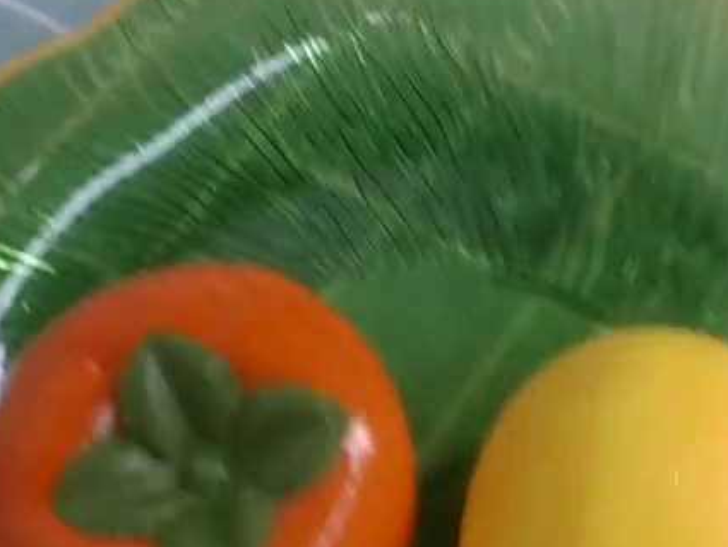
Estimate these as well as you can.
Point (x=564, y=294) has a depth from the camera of 34.9 cm.
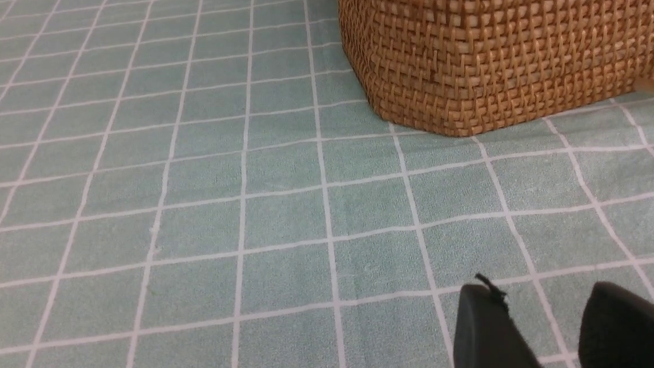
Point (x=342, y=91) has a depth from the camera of 36.5 cm.
